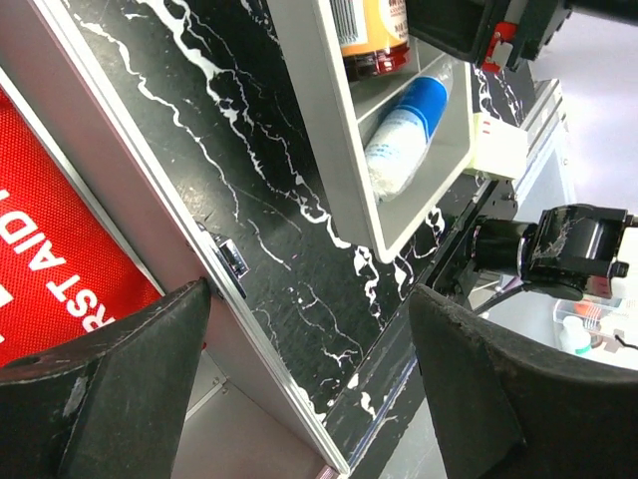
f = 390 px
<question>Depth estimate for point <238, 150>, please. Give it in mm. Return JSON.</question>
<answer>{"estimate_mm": 258}</answer>
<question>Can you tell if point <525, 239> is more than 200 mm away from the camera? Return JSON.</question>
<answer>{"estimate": true}</answer>
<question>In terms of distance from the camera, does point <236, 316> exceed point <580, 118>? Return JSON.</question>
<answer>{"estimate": false}</answer>
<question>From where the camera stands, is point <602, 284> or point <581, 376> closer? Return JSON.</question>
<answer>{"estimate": "point <581, 376>"}</answer>
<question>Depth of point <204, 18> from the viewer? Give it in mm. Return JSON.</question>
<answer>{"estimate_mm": 233}</answer>
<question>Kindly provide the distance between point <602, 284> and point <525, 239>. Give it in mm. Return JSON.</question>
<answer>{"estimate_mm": 83}</answer>
